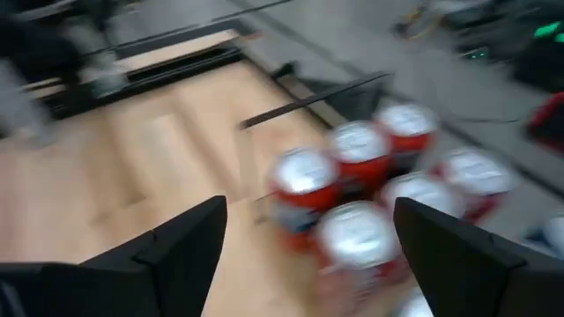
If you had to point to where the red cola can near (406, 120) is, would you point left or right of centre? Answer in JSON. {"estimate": "right"}
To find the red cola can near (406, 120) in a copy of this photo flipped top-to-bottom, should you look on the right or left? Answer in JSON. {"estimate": "right"}
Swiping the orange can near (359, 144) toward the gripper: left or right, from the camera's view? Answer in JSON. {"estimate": "left"}
